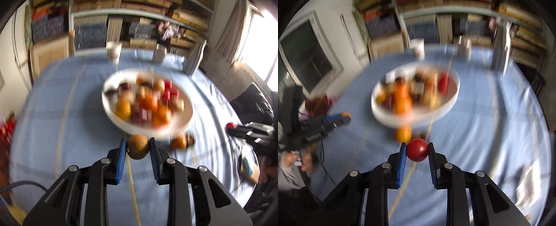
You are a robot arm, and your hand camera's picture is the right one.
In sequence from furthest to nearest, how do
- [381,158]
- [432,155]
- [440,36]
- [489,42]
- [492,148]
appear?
1. [440,36]
2. [489,42]
3. [381,158]
4. [492,148]
5. [432,155]

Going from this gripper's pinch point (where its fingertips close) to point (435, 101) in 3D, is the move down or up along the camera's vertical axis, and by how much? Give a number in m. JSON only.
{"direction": "up", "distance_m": 0.075}

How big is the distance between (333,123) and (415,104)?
0.208m

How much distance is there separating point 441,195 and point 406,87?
0.271 metres

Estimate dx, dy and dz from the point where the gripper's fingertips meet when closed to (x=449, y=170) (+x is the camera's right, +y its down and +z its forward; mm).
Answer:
(23, 2, -59)

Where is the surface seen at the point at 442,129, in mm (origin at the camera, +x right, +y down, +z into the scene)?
(56, 25, 238)

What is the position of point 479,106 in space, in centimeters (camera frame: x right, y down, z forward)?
(16.4, -3.3, 24.8)

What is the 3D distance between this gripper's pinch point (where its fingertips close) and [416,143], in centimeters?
1.8

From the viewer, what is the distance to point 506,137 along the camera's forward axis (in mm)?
171

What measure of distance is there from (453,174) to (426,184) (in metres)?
0.140

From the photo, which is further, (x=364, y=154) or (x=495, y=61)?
(x=495, y=61)

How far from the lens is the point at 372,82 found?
0.457 metres

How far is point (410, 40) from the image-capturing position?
1.147 metres

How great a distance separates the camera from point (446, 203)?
144 millimetres

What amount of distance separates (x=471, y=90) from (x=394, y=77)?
270 mm

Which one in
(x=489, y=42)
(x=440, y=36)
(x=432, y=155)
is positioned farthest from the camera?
(x=440, y=36)

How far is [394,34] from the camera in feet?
3.410

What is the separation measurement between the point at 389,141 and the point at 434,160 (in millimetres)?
186

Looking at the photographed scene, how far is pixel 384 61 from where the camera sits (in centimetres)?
59.7

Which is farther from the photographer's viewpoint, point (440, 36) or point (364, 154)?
point (440, 36)

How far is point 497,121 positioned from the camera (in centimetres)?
20.8

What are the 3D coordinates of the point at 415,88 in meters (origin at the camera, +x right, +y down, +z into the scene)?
(-0.008, -0.086, 0.299)

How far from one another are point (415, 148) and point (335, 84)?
56.64 inches

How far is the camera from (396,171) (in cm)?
7.3

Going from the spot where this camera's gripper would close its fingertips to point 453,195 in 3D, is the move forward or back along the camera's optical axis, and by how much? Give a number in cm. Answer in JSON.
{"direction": "back", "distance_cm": 8.2}

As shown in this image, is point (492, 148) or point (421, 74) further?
point (421, 74)

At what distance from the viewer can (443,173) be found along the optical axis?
7.3 cm
